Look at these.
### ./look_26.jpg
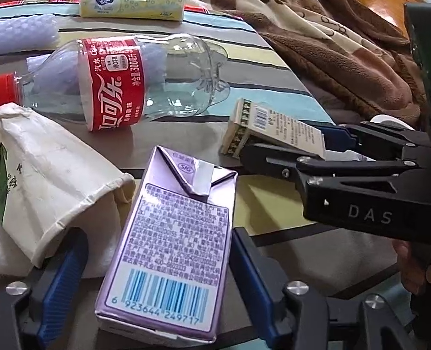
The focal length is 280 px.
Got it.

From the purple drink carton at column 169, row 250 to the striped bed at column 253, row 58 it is 286 millimeters.
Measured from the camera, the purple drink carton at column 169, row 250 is 85 millimeters away.
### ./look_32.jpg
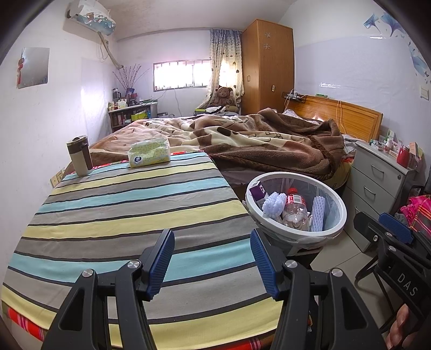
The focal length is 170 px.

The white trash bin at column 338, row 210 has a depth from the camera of 294 millimeters.
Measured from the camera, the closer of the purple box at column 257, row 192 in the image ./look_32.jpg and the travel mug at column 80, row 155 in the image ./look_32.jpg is the purple box.
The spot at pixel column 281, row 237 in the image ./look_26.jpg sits 165 millimeters from the camera.
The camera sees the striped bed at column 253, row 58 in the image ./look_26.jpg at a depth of 314 millimeters.
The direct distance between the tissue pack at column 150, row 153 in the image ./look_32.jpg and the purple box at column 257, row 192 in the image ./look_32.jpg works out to 349 millimeters.
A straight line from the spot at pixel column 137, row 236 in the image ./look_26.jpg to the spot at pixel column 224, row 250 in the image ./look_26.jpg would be 29 millimeters long.
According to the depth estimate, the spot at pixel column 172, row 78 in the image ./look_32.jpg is 2204 millimeters from the camera.
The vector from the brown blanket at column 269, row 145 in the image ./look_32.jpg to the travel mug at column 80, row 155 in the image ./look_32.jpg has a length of 830 millimeters.
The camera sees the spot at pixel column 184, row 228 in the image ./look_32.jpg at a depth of 264 millimeters.
